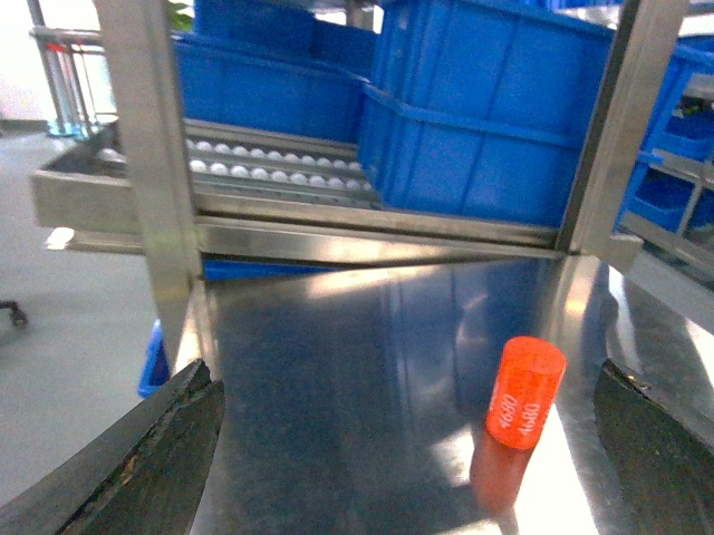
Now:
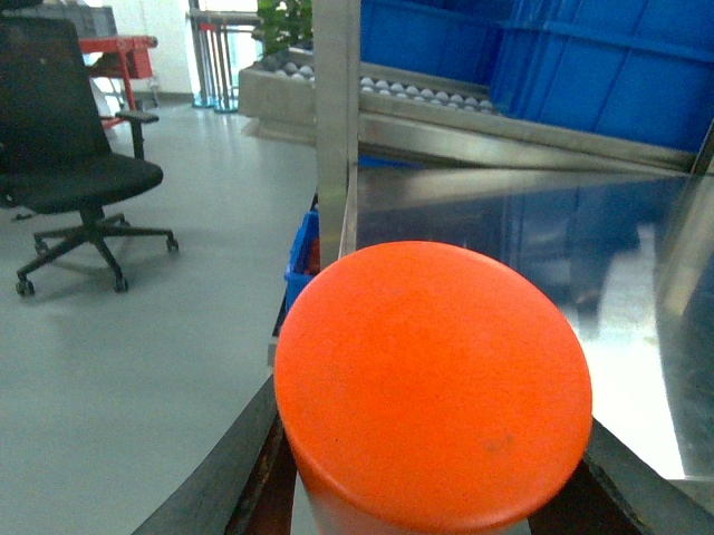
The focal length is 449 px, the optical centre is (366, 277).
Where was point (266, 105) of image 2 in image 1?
[76, 214]
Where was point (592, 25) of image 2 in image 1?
[448, 110]
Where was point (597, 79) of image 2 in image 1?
[459, 162]
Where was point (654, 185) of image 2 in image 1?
[523, 275]
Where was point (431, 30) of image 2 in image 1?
[290, 89]
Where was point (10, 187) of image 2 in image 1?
out of view
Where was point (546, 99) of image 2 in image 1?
[410, 183]
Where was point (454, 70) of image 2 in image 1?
[320, 129]
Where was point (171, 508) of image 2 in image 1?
on the gripper
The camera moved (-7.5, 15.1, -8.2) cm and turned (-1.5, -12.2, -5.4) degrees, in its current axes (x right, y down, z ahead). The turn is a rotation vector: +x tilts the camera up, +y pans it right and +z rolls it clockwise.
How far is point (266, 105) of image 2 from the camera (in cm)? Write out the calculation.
Same point in image 1: (76, 214)
Lens distortion: small
Without the rotation = (76, 214) rotated by (1.5, 12.2, 5.4) degrees = (202, 189)
Disparity in y = 189 - 105 = 84 px
Pixels from centre = 189 - 277 = -88 px
Depth = (focal length * move down - pixels from centre * move ahead) / disparity = (449 * 15.1 - (-88) * (-8.2)) / 84 = (6779.9 - 721.6) / 84 = 6058.3 / 84 = 72.1 cm
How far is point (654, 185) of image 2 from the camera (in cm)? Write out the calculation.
Same point in image 1: (523, 275)
Lens distortion: small
Without the rotation = (523, 275) rotated by (1.5, 12.2, 5.4) degrees = (641, 284)
Disparity in y = 284 - 185 = 99 px
Pixels from centre = 284 - 277 = 7 px
Depth = (focal length * move down - pixels from centre * move ahead) / disparity = (449 * 15.1 - 7 * (-8.2)) / 99 = (6779.9 - (-57.4)) / 99 = 6837.3 / 99 = 69.1 cm
